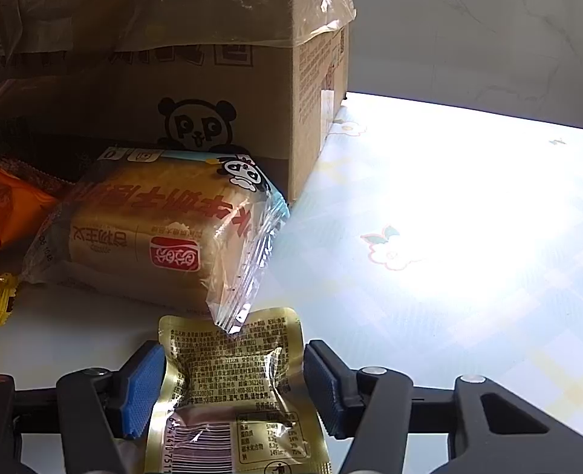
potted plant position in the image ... not found
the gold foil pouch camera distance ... 0.130 m
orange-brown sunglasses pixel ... not in the image
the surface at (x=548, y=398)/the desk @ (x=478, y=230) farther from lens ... the desk @ (x=478, y=230)
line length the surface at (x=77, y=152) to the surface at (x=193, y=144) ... 0.093 m
